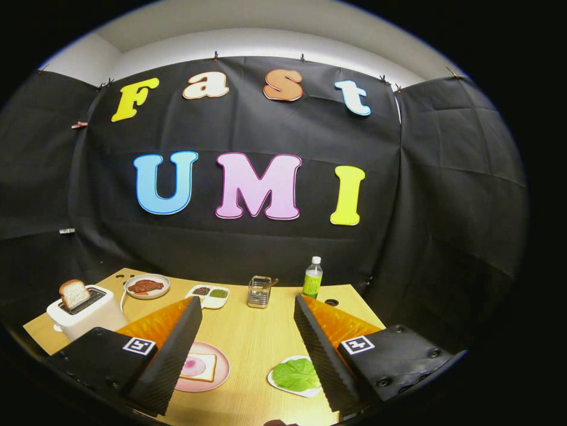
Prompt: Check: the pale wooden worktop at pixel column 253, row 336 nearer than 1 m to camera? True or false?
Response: true

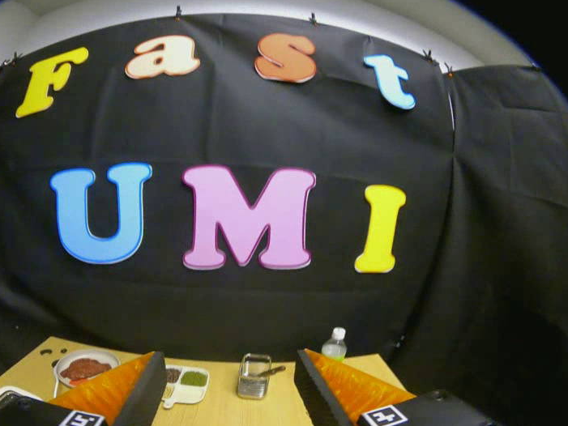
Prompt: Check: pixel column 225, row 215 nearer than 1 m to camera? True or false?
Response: true

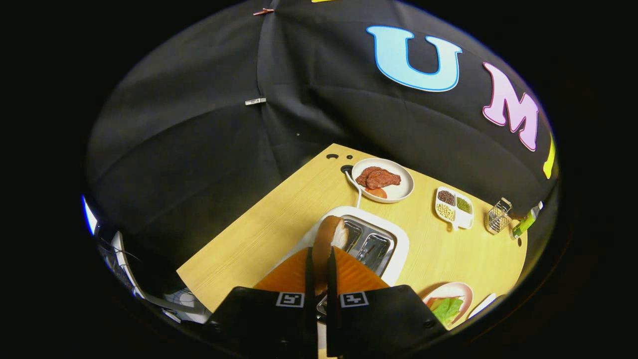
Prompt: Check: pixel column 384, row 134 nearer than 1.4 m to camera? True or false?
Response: true

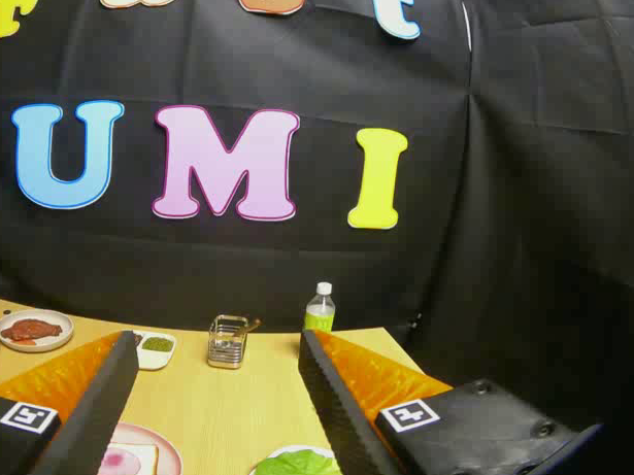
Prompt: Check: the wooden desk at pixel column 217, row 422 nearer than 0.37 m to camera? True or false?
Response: false

